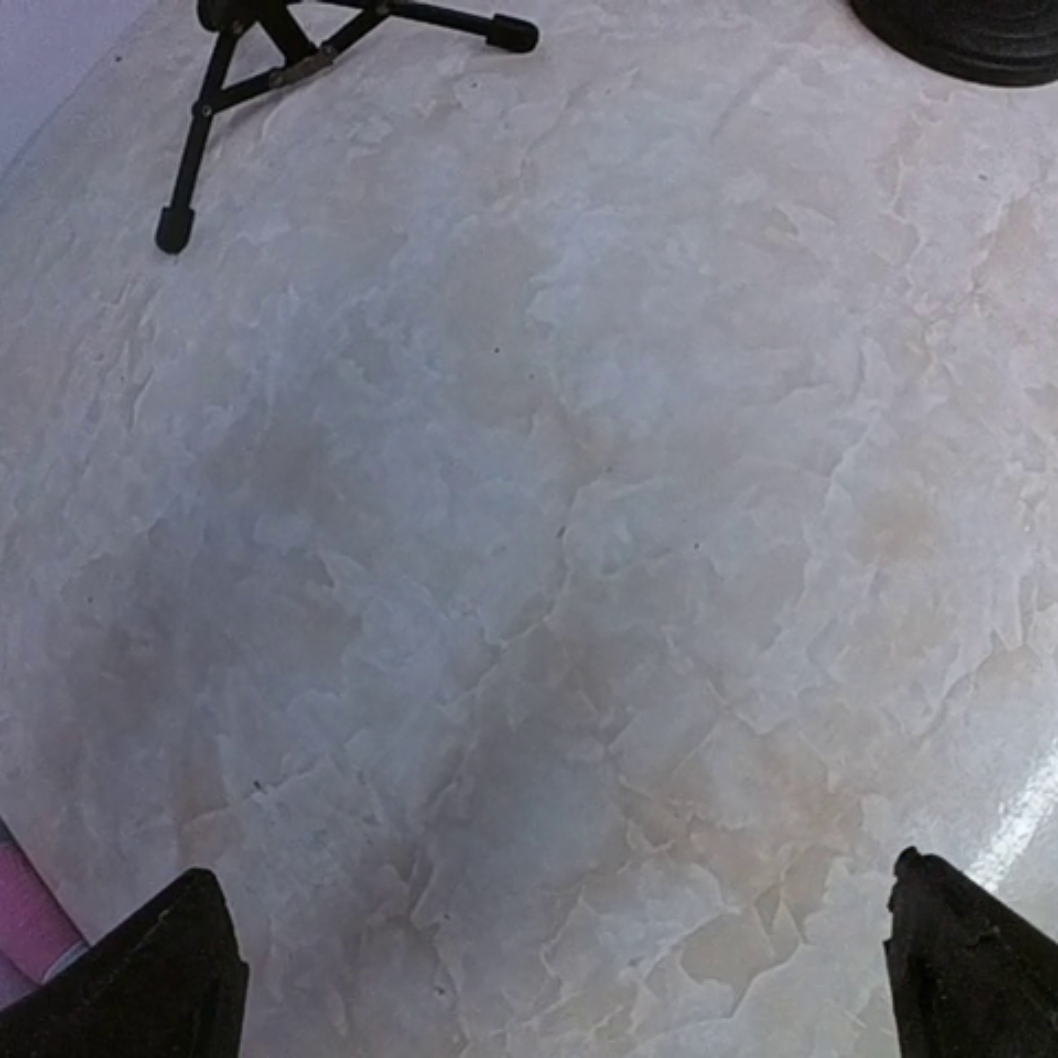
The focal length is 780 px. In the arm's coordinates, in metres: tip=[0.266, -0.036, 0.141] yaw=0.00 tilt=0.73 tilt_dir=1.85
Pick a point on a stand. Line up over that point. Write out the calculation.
Stand: at (214, 100)
Where the gripper would land: (670, 802)
Gap right in the picture: about -0.171 m
Gap up in the picture: about 0.279 m
Picture right, in the arm's axes = (cos(yaw), sin(yaw)) = (cos(0.00), sin(0.00)) = (1.000, 0.000)
Picture up, in the arm's axes = (-sin(yaw), cos(yaw)) = (0.000, 1.000)
Move = gap right * picture right + gap up * picture up = -0.171 * (1.000, 0.000) + 0.279 * (0.000, 1.000) = (-0.171, 0.279) m
Goal = tip + move = (0.266, -0.036) + (-0.171, 0.279) = (0.095, 0.243) m
Distance to move = sqrt((-0.171)^2 + 0.279^2) = 0.327 m
Lined up to begin with (within 0.02 m)? 0.327 >= 0.02, so no
